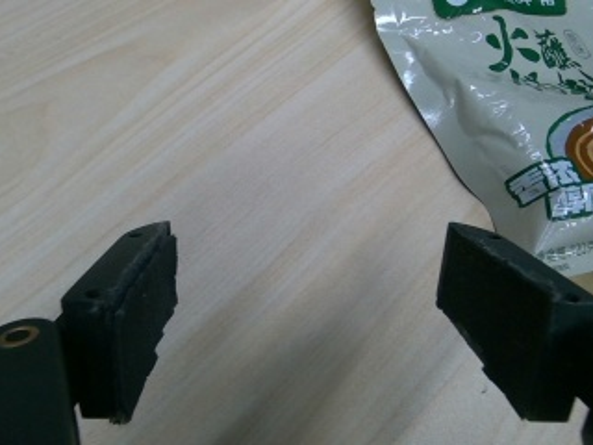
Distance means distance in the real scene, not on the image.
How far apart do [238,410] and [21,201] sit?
0.10 meters

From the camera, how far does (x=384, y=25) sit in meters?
0.18

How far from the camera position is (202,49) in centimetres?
17.4

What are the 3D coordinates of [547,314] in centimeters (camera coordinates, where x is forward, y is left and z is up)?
(6.9, -4.2, -1.5)

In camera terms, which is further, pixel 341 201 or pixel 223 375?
pixel 341 201

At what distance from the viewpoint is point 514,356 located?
0.254ft

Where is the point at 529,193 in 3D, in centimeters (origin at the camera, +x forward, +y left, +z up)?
(14.1, -7.9, 1.0)

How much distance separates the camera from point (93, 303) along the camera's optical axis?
6.1cm

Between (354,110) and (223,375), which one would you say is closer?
(223,375)

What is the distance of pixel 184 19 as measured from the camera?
0.18 metres

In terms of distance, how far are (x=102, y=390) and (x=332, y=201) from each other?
0.10m

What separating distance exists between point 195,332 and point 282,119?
8.9 cm

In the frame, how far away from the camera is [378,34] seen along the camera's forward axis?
0.589 feet

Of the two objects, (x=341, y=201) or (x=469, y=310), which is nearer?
(x=469, y=310)

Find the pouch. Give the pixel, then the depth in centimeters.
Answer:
(547,119), 15.1 centimeters

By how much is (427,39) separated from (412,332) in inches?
4.98

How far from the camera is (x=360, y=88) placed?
6.86 inches

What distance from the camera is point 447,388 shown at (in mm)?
129
